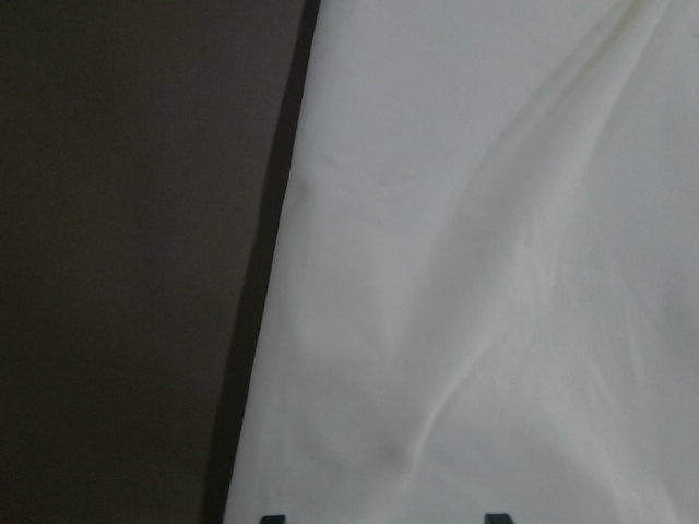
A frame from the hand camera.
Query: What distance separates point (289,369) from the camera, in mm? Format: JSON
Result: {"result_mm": 194}
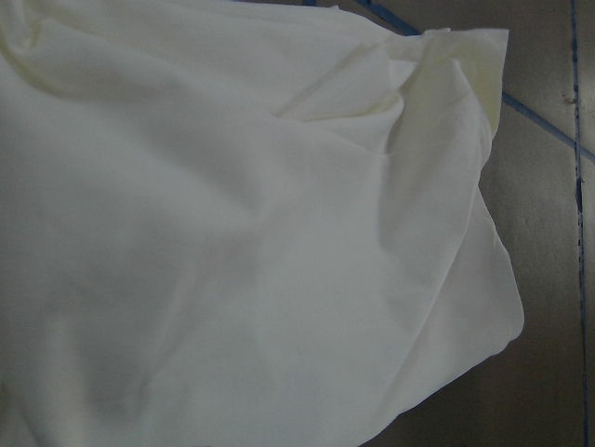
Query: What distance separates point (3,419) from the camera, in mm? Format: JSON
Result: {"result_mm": 152}
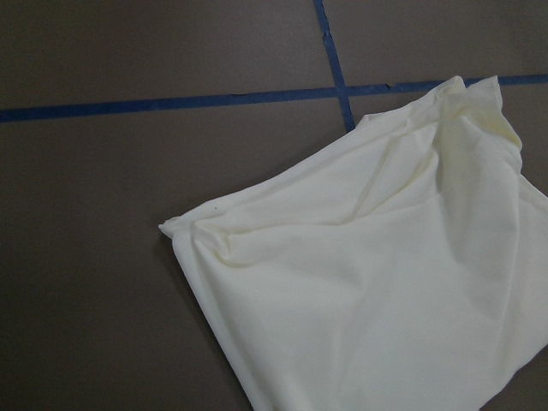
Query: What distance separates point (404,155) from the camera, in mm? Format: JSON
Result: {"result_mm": 358}
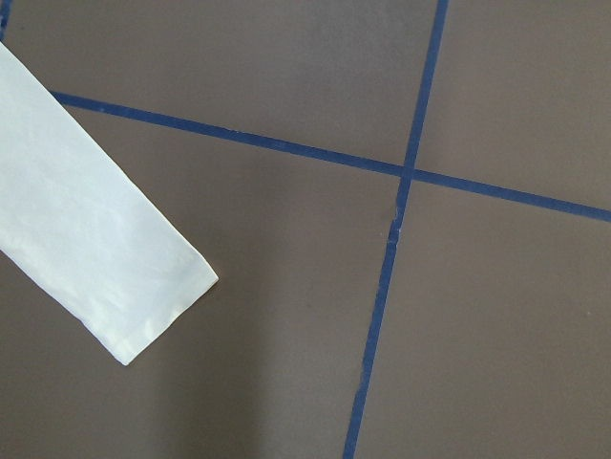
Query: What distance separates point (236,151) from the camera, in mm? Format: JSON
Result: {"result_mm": 408}
